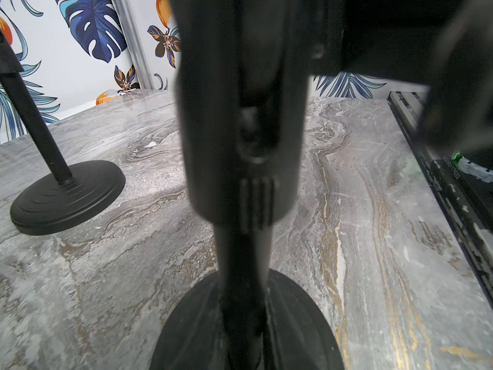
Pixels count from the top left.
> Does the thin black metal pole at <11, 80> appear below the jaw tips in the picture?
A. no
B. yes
A. no
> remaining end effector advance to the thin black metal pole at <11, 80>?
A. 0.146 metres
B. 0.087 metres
A. 0.146 metres
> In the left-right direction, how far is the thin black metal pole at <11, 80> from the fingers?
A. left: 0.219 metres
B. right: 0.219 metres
A. left: 0.219 metres
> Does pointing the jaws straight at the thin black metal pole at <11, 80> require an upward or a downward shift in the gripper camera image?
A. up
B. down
A. up
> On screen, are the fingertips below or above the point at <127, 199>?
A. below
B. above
A. below
